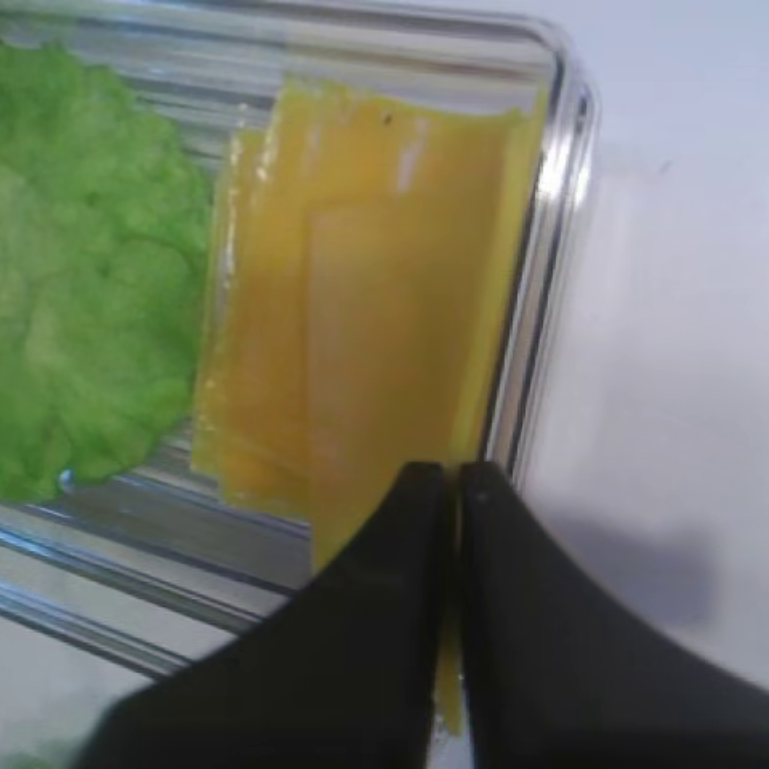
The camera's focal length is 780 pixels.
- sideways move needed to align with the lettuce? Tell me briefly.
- Maybe 9.6 cm left.
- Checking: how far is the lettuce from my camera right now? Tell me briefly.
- 20.2 cm.
